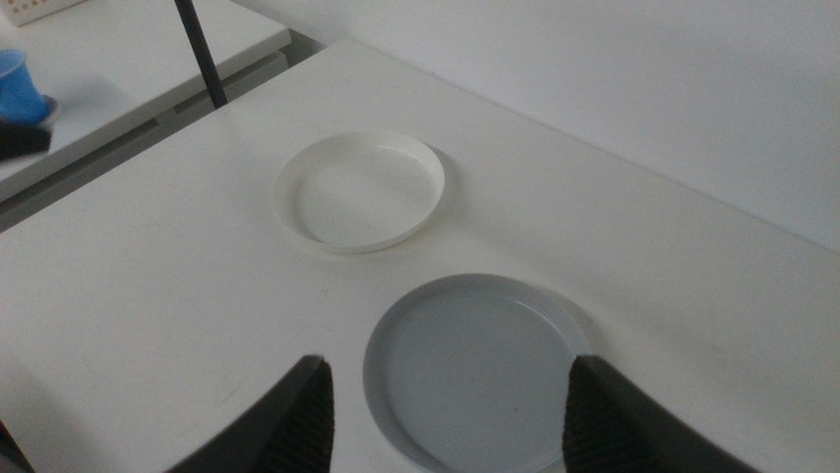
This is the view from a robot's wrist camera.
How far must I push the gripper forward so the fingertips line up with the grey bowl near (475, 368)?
The grey bowl near (475, 368) is 323 mm ahead.
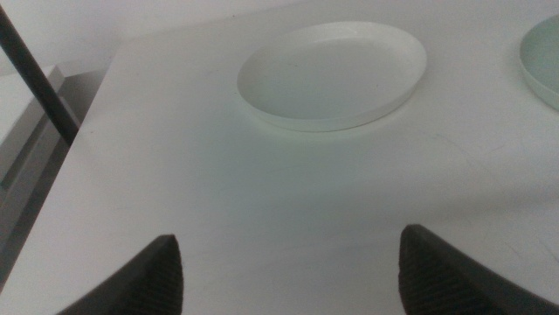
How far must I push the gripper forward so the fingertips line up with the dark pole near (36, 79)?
The dark pole near (36, 79) is 283 mm ahead.
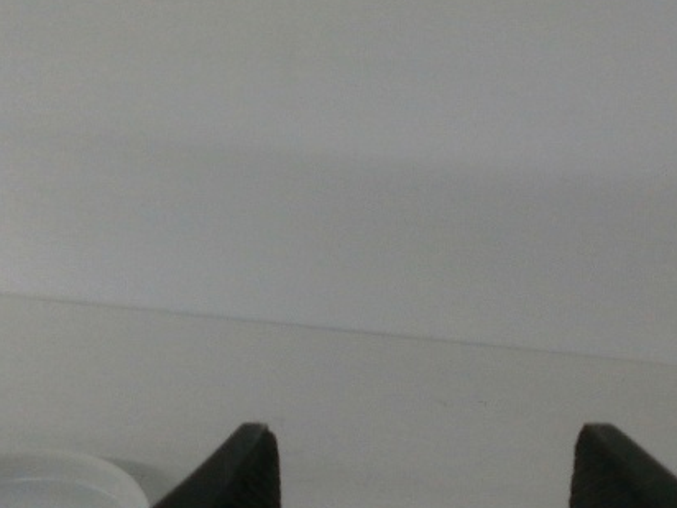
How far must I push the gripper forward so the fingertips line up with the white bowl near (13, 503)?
The white bowl near (13, 503) is 294 mm ahead.
